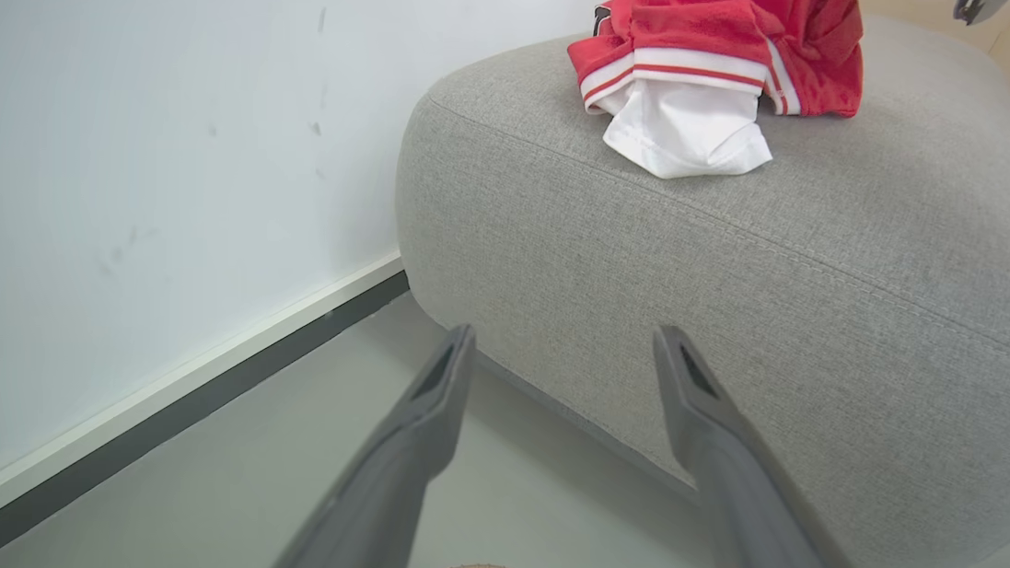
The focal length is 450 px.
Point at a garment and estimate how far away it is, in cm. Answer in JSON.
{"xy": [710, 38], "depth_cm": 25.3}
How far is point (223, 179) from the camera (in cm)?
38.5
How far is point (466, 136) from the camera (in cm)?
33.9
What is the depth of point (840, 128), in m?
0.316
